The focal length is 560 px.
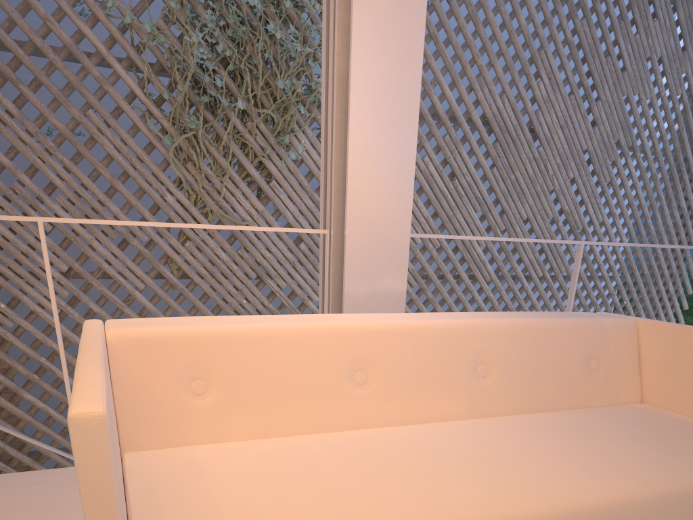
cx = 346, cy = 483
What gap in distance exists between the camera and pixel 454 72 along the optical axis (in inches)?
107

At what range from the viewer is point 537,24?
112 inches

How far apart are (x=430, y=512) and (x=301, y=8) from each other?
2740 millimetres

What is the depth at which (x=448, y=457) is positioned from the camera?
2.33 feet

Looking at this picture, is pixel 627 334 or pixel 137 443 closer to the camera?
pixel 137 443

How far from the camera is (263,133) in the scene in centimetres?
243

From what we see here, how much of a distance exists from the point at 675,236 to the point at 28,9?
396 cm

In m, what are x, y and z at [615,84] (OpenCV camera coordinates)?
(1.55, -2.30, 3.21)

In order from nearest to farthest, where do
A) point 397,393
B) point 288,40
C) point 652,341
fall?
point 397,393
point 652,341
point 288,40

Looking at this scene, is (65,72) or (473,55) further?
(473,55)

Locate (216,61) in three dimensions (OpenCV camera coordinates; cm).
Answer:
(-52, -169, 223)

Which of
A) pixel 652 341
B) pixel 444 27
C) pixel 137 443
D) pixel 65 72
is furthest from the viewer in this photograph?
pixel 444 27

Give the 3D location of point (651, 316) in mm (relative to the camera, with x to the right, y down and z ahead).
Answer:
(2255, -1238, 4118)

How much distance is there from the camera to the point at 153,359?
0.74m

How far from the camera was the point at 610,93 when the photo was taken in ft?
10.6

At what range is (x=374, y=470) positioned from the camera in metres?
0.66

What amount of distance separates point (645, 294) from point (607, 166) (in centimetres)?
99

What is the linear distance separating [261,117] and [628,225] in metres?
2.60

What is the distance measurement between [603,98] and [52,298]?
3490 mm

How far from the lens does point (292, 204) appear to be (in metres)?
2.59

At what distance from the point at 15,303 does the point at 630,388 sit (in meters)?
2.31

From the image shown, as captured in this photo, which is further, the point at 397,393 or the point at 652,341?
the point at 652,341

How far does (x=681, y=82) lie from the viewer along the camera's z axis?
3.44 metres
